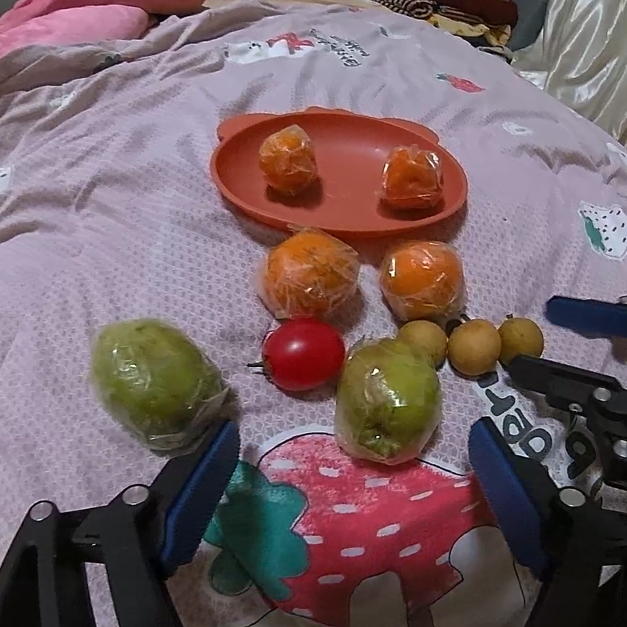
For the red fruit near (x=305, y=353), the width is 3.3 centimeters.
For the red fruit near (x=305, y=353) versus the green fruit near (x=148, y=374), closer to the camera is the green fruit.
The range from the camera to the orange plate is 23.4 centimeters.
